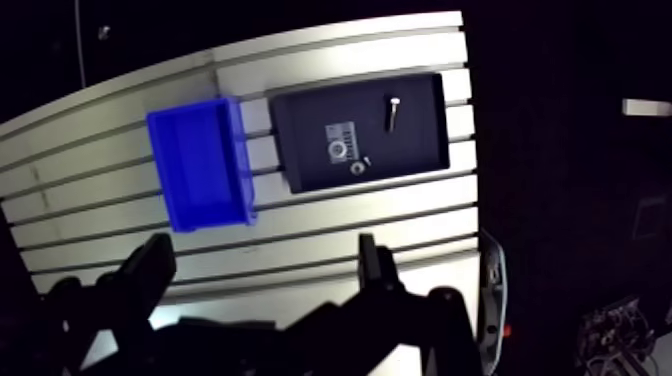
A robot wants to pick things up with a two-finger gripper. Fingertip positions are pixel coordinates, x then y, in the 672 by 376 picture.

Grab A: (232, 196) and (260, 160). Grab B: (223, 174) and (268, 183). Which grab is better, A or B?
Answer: B

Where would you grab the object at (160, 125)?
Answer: [[222, 160], [259, 151]]

